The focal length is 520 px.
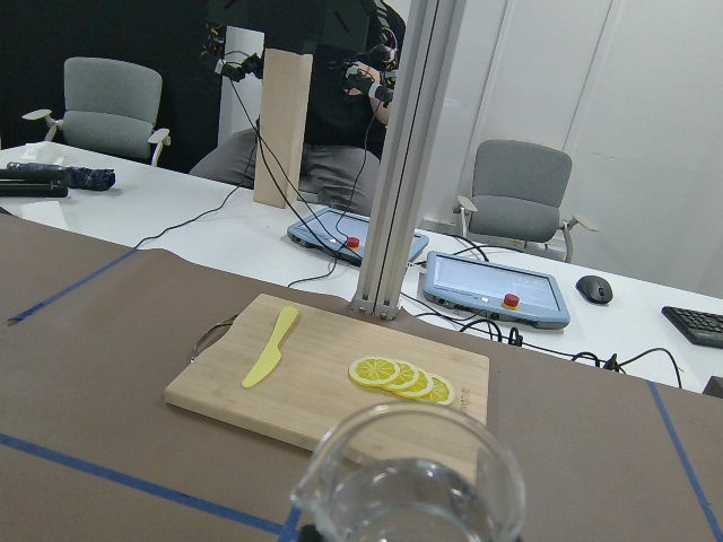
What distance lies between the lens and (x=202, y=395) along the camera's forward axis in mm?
537

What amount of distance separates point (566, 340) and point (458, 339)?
0.37 m

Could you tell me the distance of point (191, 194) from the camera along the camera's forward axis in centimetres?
140.2

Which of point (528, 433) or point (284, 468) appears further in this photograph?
point (528, 433)

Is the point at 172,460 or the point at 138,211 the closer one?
the point at 172,460

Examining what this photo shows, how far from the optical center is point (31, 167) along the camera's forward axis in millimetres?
1236

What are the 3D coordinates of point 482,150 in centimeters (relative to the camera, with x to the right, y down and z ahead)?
(52.3, -51.8, 227.9)

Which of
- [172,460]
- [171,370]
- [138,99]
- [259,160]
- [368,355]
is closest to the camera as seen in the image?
[172,460]

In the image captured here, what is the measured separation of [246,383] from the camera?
22.19 inches

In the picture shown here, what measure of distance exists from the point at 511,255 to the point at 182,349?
0.96 m

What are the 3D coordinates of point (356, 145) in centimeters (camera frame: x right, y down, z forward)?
(-2.1, -40.9, 171.7)

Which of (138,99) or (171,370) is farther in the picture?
(138,99)

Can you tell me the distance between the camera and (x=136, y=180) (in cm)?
143.1

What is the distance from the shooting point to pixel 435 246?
4.341 feet

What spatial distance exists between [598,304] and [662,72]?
5.244 ft

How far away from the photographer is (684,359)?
1.03 metres

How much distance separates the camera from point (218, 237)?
3.885 ft

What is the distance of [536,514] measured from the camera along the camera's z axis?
0.49 meters

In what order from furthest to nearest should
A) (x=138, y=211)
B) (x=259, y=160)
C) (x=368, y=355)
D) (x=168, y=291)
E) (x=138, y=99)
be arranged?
(x=138, y=99)
(x=259, y=160)
(x=138, y=211)
(x=168, y=291)
(x=368, y=355)

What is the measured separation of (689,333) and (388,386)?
848mm

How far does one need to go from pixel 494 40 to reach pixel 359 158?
1124mm

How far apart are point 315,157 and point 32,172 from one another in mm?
788

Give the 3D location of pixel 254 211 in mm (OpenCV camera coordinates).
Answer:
(-283, -151, 1365)
